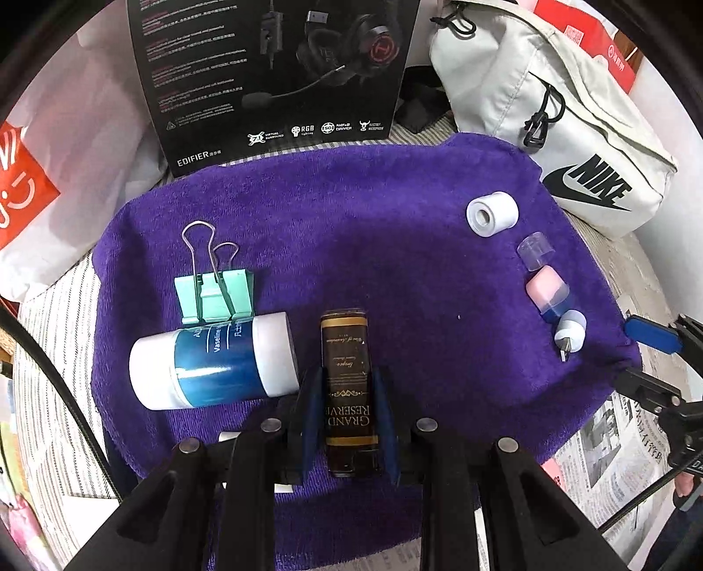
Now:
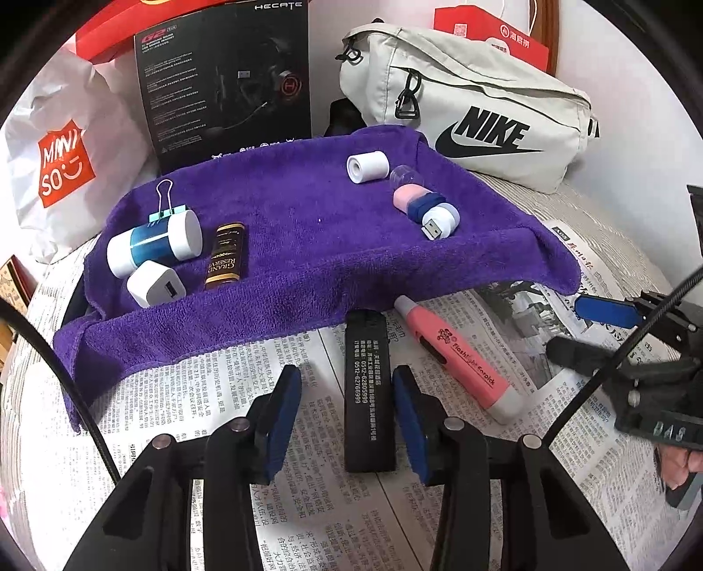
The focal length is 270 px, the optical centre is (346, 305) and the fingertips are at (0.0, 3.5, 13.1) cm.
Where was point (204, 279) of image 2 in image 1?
[321, 436]
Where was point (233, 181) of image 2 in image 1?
[301, 199]
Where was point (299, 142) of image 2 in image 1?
[404, 149]
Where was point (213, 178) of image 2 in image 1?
[268, 192]
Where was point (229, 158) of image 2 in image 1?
[296, 161]
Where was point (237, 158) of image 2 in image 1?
[310, 163]
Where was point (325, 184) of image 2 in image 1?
[439, 229]
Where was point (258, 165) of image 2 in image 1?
[339, 174]
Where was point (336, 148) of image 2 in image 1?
[447, 166]
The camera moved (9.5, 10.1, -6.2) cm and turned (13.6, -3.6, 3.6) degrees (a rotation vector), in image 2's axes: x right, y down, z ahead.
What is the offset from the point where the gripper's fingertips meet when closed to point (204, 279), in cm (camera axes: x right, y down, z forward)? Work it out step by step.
Match in image 1: (321, 436)
Lens distortion: noticeable, but triangulation still works here
Without the rotation = (321, 436) rotated by (-13.6, 3.6, -3.6) degrees = (347, 528)
Disparity in y = 528 − 279 = 249 px
Pixels from centre = 528 − 305 = 223 px
Depth = (focal length × move down − pixels from centre × move ahead) / disparity = (270 × 10.1 − 223 × (-6.2)) / 249 = (2727 − (-1382.6)) / 249 = 4109.6 / 249 = 16.5 cm
Right of the camera ≈ -9.6 cm
Down from the camera ≈ -1.8 cm
Offset = (right, down, depth) − fingertips = (-9.6, -1.8, 16.5) − (0.0, 3.5, 13.1) = (-9.6, -5.3, 3.4) cm
Between the fingers? no
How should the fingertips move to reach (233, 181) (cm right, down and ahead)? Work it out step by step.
Match in image 1: (301, 199)
Lens distortion: too large to triangulate
Depth ≈ 23.9 cm
Right of the camera ≈ -11.7 cm
Down from the camera ≈ -12.7 cm
Offset = (right, down, depth) − fingertips = (-11.7, -12.7, 23.9) − (0.0, 3.5, 13.1) = (-11.7, -16.2, 10.8) cm
Between the fingers? no
